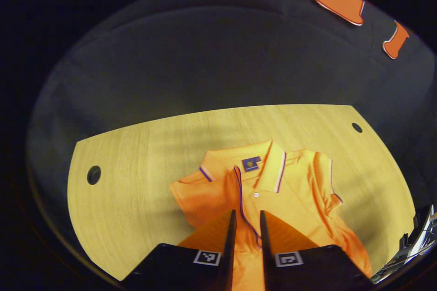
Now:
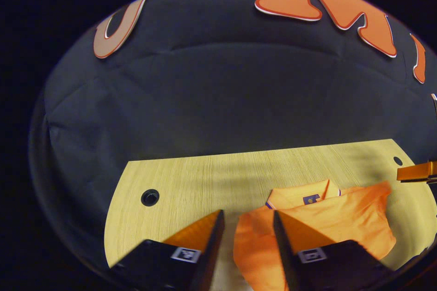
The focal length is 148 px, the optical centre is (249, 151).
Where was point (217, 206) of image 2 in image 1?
[151, 176]
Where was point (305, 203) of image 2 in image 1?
[245, 166]
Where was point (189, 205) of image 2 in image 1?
[126, 176]
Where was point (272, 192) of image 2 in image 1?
[206, 155]
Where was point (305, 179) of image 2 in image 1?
[245, 140]
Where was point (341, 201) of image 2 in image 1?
[286, 165]
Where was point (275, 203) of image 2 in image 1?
[209, 167]
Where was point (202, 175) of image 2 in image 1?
[138, 144]
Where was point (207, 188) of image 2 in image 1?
[142, 157]
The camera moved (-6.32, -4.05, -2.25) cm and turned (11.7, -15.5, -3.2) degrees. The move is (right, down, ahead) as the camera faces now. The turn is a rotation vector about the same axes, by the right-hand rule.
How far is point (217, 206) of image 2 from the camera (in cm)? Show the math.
Same point in image 1: (151, 176)
Lens distortion: too large to triangulate
Estimated depth ≈ 31.4 cm
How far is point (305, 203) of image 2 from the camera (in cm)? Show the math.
Same point in image 1: (245, 166)
Lens distortion: too large to triangulate
Estimated depth ≈ 30.7 cm
